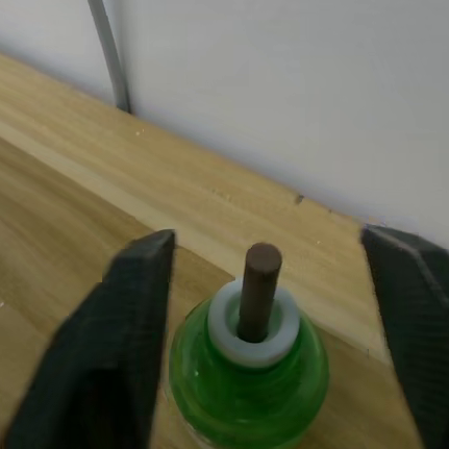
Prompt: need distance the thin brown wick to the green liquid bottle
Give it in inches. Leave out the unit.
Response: 0.8

